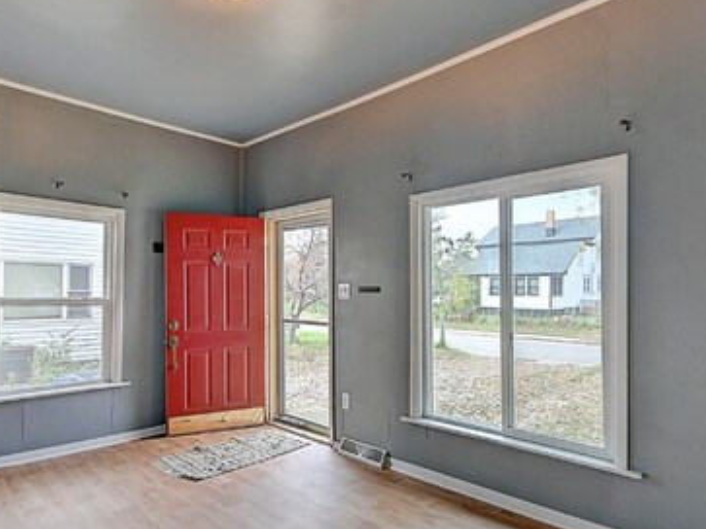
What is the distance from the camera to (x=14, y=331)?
3837mm

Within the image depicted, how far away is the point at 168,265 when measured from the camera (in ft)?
15.0

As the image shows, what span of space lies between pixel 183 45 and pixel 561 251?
2.70 meters

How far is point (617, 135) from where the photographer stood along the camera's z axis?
2706 mm

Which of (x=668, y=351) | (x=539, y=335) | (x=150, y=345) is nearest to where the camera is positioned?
(x=668, y=351)

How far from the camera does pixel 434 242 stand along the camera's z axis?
12.0 ft

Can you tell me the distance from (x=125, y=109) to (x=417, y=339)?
10.5 feet

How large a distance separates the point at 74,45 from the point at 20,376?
2523 mm

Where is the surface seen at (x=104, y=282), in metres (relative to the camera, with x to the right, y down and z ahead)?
(-2.20, 0.17, 4.33)

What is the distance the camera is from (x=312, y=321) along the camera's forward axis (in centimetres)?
476

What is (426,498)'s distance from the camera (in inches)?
126

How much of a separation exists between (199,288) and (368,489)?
2.44 meters

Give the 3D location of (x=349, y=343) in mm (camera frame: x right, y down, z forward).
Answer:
(-35, 672, 4154)

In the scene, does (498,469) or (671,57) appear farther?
(498,469)

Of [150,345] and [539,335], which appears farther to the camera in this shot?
[150,345]

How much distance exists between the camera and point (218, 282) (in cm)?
479

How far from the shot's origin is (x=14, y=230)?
387 cm

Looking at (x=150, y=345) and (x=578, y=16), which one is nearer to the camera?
(x=578, y=16)

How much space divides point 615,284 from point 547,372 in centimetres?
67

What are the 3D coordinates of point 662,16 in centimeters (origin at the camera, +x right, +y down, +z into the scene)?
(156, -125, 257)

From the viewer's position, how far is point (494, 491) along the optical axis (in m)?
3.10

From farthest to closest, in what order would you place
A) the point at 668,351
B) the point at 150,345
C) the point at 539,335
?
the point at 150,345, the point at 539,335, the point at 668,351

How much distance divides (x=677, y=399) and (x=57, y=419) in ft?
14.2
